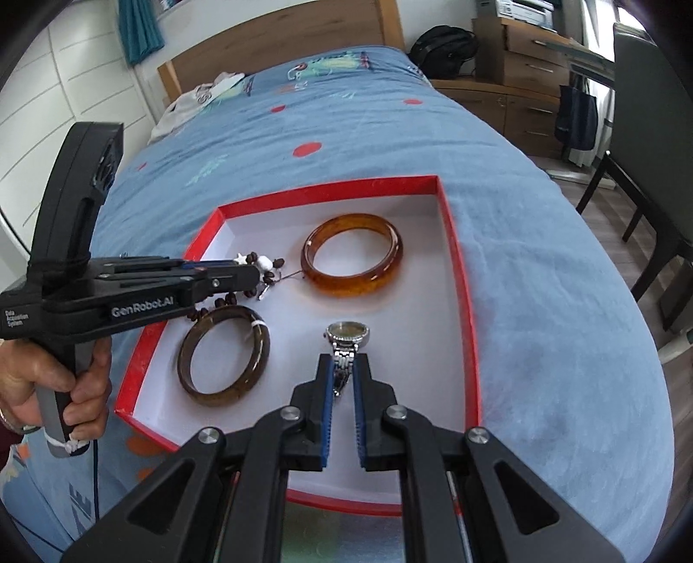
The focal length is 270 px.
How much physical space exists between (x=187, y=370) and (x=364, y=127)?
0.40 metres

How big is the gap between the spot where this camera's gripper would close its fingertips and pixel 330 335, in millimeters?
21

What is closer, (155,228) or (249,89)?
(155,228)

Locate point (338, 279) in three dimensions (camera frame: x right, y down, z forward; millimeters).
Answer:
(-2, -8, 170)

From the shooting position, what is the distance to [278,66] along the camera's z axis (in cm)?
93.9

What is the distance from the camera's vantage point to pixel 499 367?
120mm

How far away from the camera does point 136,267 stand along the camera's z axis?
0.474ft

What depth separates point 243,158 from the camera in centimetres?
37.7

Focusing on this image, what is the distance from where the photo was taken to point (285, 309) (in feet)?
0.59

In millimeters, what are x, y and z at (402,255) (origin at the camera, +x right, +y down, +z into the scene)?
(40, -24, 176)

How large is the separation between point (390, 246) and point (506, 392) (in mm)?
117

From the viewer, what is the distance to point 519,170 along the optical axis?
240 mm

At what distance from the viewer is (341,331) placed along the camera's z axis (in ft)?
0.48

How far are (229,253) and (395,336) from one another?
17.3 centimetres

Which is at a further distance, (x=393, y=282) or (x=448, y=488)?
(x=393, y=282)

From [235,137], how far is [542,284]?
1.985 ft

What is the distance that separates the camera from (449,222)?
145 millimetres

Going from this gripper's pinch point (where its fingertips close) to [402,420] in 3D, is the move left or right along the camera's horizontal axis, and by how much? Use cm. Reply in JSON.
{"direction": "right", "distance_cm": 1.7}

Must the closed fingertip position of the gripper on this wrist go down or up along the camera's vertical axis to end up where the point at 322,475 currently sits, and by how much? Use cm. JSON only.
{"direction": "down", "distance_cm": 5.6}

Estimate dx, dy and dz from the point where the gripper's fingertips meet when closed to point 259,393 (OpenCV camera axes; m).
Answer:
(-0.050, 0.024, 0.015)

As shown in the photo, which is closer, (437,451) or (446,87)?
(437,451)

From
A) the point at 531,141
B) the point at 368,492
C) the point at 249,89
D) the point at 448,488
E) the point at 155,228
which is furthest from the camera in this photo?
the point at 531,141

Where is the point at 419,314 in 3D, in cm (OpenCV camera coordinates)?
(4.5, 1.3, 15.3)

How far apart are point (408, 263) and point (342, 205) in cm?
7.6

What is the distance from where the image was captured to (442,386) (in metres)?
0.12

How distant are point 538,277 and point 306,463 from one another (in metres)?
0.18

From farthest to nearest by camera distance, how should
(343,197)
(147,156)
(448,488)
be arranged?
(147,156), (343,197), (448,488)
